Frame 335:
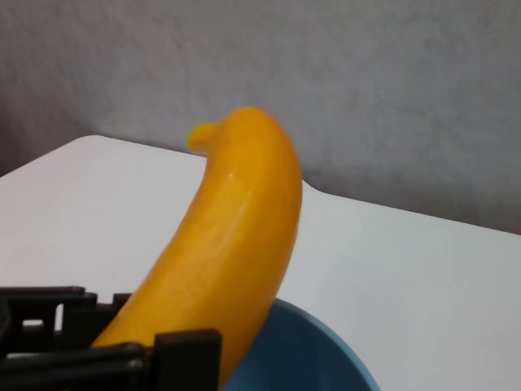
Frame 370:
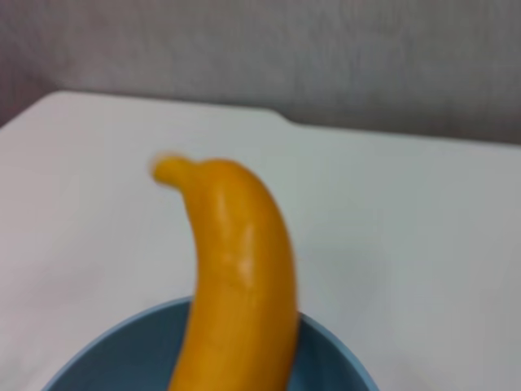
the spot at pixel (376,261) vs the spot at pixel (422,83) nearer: spot at pixel (376,261)
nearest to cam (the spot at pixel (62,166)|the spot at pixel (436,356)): spot at pixel (436,356)
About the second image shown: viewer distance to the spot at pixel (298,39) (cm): 53.0
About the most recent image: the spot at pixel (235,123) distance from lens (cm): 60.7
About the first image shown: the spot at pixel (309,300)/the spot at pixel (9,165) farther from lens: spot at pixel (9,165)
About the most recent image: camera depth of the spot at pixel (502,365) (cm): 30.1
